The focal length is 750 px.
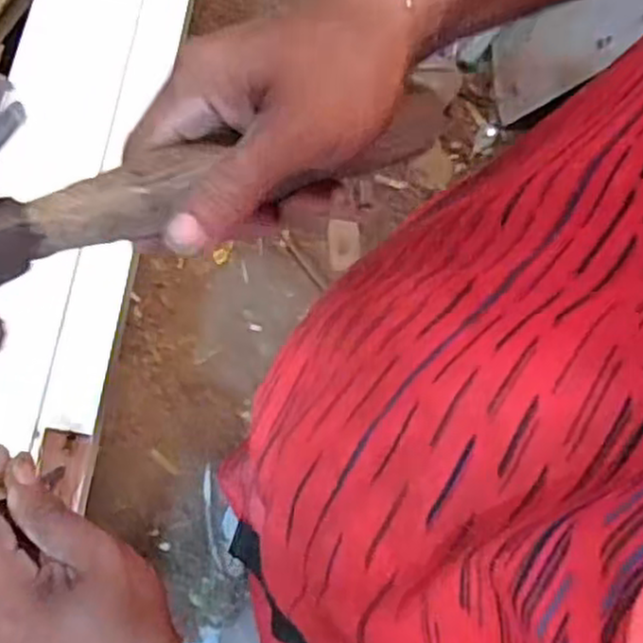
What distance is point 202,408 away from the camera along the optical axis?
1301 mm

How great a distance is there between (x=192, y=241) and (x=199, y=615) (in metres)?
1.065

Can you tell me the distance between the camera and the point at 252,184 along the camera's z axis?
0.919ft

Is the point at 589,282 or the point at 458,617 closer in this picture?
the point at 589,282

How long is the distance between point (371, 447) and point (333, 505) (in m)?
0.037

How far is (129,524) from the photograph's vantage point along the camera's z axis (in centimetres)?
124.2

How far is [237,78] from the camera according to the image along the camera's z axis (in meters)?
0.278

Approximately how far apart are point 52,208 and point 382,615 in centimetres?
20.0

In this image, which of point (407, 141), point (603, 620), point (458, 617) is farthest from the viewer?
point (407, 141)

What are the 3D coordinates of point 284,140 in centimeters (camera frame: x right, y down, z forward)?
(-1.5, -6.8, 27.7)

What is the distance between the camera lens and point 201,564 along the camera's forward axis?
4.093 ft

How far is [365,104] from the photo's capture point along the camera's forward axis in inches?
11.03

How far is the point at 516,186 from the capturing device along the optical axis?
0.944 feet

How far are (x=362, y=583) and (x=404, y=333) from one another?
0.332ft

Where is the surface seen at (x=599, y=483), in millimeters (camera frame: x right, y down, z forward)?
(74, 44, 220)

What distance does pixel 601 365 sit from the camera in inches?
9.00

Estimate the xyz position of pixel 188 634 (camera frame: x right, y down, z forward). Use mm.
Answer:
(-214, 489, 1183)

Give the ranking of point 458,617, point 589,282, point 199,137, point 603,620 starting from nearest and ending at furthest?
point 603,620 < point 589,282 < point 458,617 < point 199,137

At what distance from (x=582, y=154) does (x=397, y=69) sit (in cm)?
7.3

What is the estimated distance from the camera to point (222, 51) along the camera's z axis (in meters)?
0.276

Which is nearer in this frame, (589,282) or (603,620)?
(603,620)

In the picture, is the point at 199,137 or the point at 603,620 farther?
the point at 199,137

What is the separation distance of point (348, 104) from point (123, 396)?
1.051m
